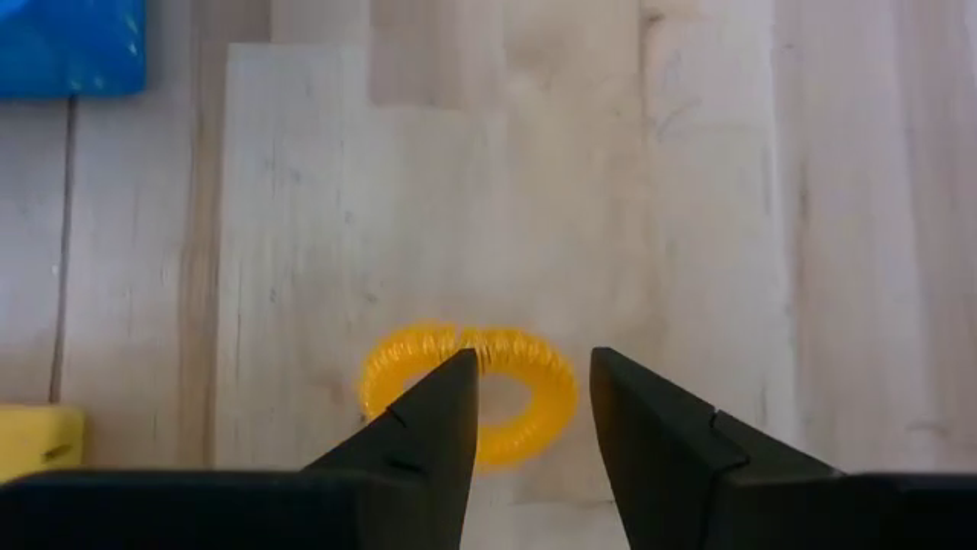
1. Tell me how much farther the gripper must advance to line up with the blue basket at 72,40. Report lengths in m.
0.027
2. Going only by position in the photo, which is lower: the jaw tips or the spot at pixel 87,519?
the spot at pixel 87,519
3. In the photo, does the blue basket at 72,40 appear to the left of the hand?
yes
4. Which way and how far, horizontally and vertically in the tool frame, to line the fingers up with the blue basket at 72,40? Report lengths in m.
0.107 to the left, 0.069 up
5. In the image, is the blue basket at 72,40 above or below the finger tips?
above
